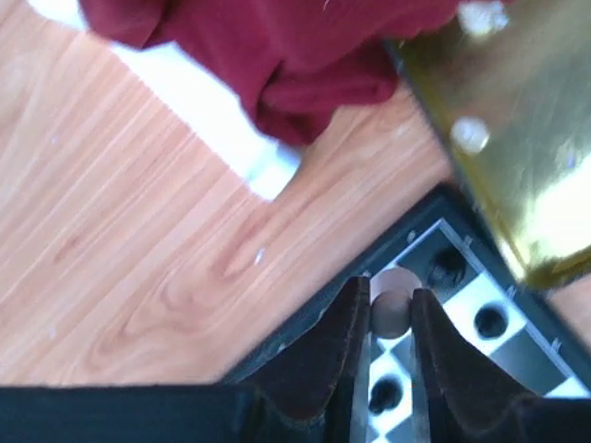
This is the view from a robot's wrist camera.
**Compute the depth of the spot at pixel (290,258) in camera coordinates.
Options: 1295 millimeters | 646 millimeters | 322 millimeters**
322 millimeters

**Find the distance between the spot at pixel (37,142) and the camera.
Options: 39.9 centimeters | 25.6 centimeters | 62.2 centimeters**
39.9 centimeters

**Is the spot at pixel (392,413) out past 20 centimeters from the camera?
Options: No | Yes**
Yes

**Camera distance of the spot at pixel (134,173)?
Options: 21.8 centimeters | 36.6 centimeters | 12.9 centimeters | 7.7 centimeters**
36.6 centimeters

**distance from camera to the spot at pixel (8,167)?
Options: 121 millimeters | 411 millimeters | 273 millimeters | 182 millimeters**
411 millimeters

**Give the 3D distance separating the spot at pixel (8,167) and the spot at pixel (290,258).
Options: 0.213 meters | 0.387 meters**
0.213 meters

